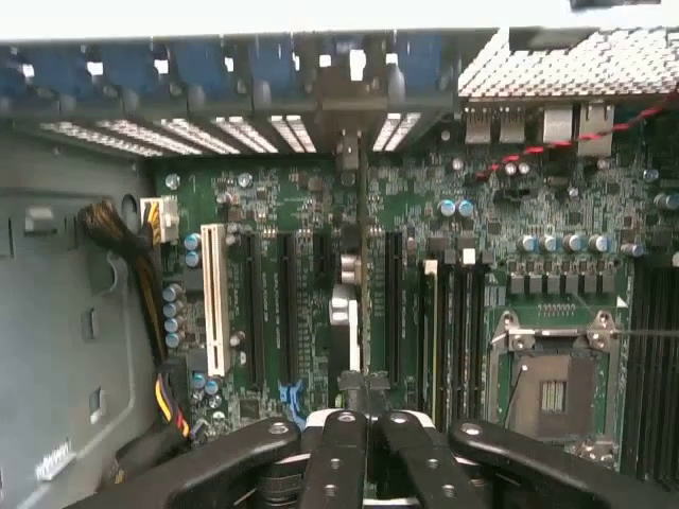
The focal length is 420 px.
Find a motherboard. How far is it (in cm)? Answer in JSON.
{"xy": [489, 283], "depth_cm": 24.1}
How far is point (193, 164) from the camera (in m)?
0.236
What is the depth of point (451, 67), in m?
0.124
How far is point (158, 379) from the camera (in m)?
0.226
